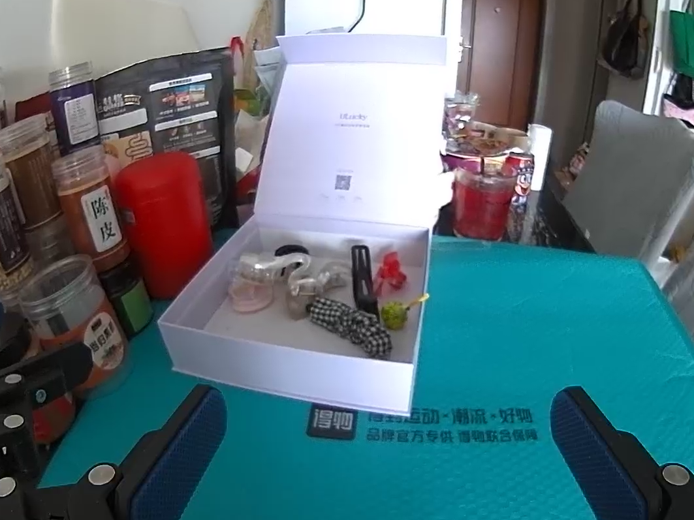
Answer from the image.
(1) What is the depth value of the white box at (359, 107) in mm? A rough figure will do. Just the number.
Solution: 477
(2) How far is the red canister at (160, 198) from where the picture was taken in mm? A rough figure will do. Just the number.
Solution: 355
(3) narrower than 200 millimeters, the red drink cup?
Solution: Yes
